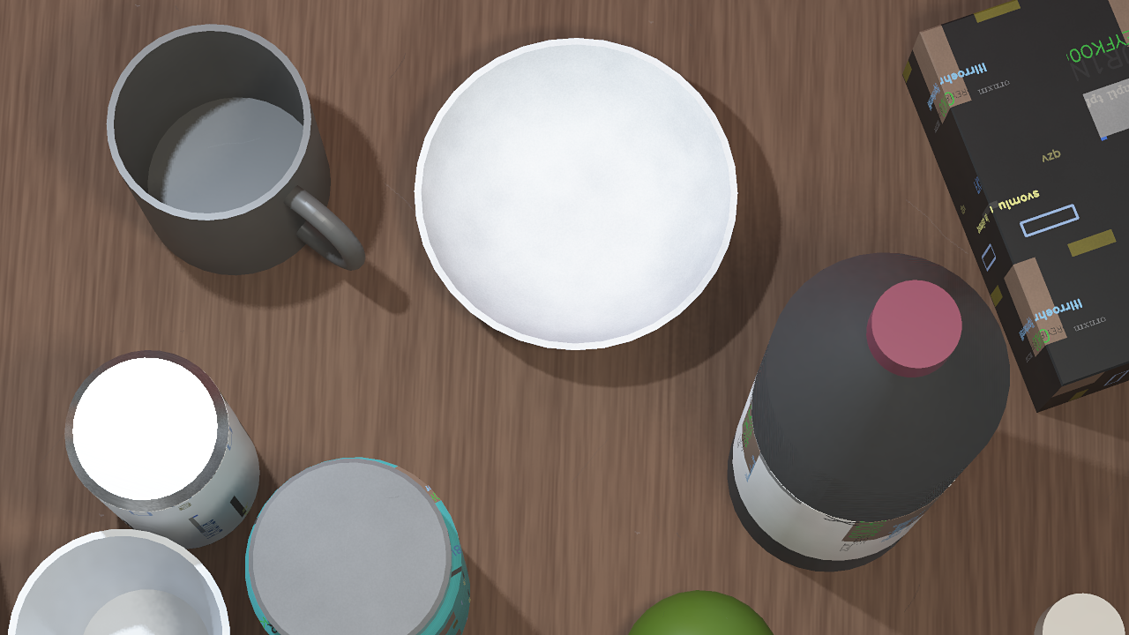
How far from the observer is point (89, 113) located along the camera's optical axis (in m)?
1.23

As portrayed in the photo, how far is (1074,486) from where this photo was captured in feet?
3.90

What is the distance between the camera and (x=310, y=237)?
1.18 meters

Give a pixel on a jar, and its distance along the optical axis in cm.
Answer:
[356, 555], 104.8 cm

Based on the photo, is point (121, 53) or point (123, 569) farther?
point (121, 53)

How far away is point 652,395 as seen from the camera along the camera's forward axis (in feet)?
3.92

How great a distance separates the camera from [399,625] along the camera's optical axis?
1.04 metres

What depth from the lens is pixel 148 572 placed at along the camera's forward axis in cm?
115.0

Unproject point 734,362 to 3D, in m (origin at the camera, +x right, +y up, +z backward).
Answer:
(0.076, -0.020, -1.200)

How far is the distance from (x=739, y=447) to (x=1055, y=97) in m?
0.21

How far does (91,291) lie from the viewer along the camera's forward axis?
120.7 centimetres

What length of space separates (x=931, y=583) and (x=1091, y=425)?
0.10 meters

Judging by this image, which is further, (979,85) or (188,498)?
(979,85)

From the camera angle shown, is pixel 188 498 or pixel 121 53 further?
pixel 121 53

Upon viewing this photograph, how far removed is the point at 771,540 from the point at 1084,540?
146 mm

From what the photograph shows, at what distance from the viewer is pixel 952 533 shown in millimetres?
1183

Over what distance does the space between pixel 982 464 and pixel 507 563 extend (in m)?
0.22

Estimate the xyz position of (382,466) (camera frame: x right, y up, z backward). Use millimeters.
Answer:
(-72, -59, -1056)

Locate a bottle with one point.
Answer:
[865,409]
